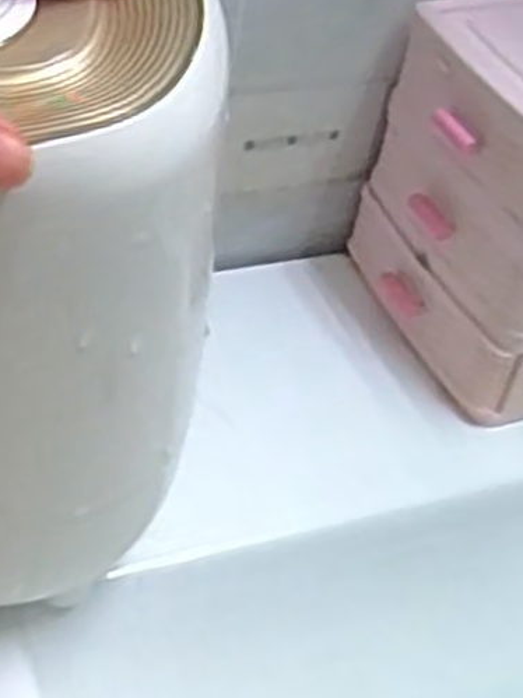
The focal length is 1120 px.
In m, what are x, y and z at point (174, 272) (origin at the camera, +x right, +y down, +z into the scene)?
(-0.025, -0.022, 0.315)

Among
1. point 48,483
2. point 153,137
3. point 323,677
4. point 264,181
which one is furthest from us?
point 264,181

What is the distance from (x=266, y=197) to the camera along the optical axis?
1.907ft

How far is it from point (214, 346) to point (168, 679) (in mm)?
160

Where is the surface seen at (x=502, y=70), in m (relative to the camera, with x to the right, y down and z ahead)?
(0.104, -0.121, 0.488)

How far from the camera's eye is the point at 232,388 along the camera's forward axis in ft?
1.784

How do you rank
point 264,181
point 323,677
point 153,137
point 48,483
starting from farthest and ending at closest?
point 264,181 → point 323,677 → point 48,483 → point 153,137

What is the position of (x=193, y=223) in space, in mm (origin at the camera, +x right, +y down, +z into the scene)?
(-19, -35, 313)

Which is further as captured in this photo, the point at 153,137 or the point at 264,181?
the point at 264,181

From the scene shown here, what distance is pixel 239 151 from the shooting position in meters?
0.553

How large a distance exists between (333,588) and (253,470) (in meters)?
0.058

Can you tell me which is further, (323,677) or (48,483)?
(323,677)

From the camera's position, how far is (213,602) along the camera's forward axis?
19.01 inches

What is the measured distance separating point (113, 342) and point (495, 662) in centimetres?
28.8

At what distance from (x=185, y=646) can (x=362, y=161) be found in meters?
0.260

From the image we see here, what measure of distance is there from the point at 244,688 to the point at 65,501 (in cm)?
16.1

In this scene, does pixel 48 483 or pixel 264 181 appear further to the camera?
pixel 264 181

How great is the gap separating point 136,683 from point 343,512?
11.1cm

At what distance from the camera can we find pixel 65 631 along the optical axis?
0.451 m

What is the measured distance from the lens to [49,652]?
448 mm

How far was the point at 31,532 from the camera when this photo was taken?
372 mm

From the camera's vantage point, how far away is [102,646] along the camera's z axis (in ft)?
1.513

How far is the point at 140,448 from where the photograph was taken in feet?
1.179
